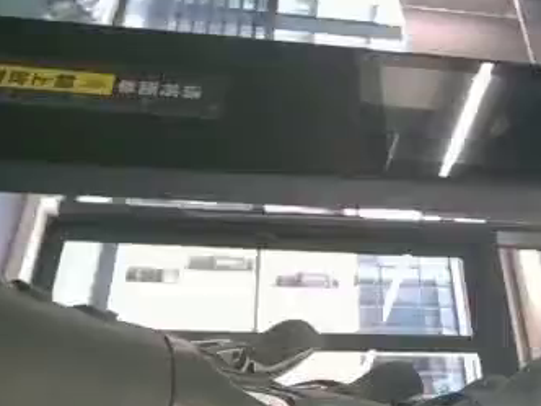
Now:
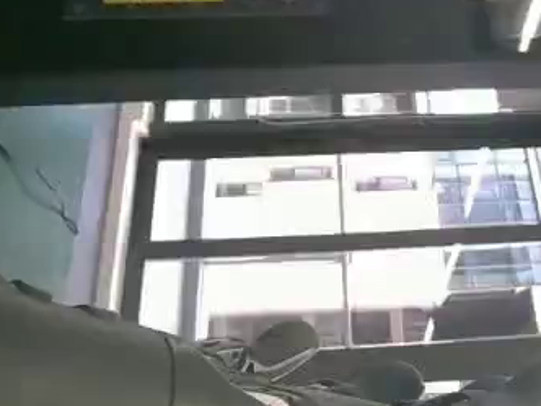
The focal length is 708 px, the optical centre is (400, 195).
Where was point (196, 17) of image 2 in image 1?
[77, 108]
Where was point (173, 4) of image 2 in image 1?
[55, 92]
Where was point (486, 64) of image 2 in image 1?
[385, 183]
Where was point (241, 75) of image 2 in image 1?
[119, 174]
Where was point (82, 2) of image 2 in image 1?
out of view
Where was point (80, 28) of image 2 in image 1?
out of view
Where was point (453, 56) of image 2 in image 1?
[347, 174]
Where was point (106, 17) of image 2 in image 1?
out of view
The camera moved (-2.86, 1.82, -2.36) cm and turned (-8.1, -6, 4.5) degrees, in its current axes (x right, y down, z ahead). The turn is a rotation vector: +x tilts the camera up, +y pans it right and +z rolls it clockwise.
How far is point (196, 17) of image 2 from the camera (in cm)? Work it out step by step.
Same point in image 1: (77, 108)
Lens distortion: small
Corrected for the turn = (77, 108) rotated by (8.1, 6, -4.5) degrees = (147, 32)
Shift in x = 147 - 196 = -49 px
Pixels from centre = 147 - 400 = -253 px
Depth = (focal length · move right - pixels from centre · move ahead) / shift = (708 · (-2.86) - (-253) · (-2.36)) / (-49) = (-2024.88 - 597.08) / (-49) = -2621.96 / (-49) = 53.5 cm
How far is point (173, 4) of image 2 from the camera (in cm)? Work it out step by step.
Same point in image 1: (55, 92)
Lens distortion: small
Corrected for the turn = (55, 92) rotated by (8.1, 6, -4.5) degrees = (124, 19)
Shift in x = 124 - 173 = -49 px
Pixels from centre = 124 - 400 = -276 px
Depth = (focal length · move right - pixels from centre · move ahead) / shift = (708 · (-2.86) - (-276) · (-2.36)) / (-49) = (-2024.88 - 651.36) / (-49) = -2676.24 / (-49) = 54.6 cm
